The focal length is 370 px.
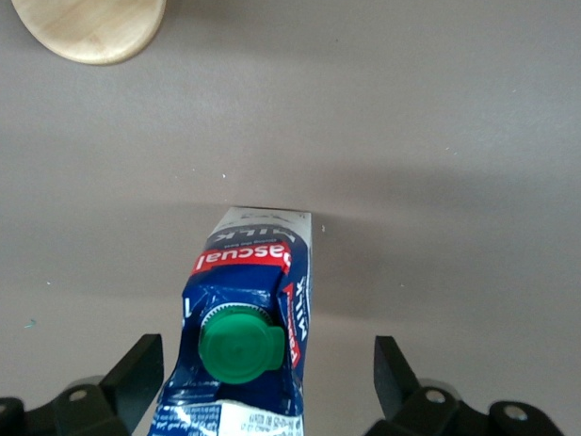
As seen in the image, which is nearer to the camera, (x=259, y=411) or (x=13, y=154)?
(x=259, y=411)

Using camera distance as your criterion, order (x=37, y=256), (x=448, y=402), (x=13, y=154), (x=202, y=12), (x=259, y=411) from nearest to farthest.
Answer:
(x=448, y=402)
(x=259, y=411)
(x=202, y=12)
(x=13, y=154)
(x=37, y=256)

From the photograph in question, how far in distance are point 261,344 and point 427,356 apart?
0.918 feet

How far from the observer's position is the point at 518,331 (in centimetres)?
36.1

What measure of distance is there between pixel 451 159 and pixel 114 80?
0.303 m

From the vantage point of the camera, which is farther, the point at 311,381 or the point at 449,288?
the point at 311,381

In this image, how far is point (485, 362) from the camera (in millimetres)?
370

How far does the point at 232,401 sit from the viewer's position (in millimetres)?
156

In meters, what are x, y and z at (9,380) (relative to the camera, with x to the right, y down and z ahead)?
(-0.298, 0.173, 0.384)

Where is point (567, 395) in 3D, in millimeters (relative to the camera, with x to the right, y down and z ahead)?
(289, 186, 377)

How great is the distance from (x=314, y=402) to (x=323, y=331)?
0.084m

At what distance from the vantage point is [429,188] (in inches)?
13.01

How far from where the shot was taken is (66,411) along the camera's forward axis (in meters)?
0.097

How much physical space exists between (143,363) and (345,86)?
265 mm

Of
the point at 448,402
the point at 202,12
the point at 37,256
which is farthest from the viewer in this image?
the point at 37,256

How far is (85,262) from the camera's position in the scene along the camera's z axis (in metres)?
0.352

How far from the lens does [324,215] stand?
1.107ft

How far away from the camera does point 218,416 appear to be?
0.155m

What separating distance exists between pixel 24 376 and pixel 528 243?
1.729 ft

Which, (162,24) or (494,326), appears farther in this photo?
(494,326)

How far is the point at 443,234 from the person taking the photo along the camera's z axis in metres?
0.340

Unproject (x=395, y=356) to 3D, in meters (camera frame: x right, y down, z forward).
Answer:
(0.038, 0.050, 0.132)

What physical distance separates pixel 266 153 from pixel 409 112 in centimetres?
13.0
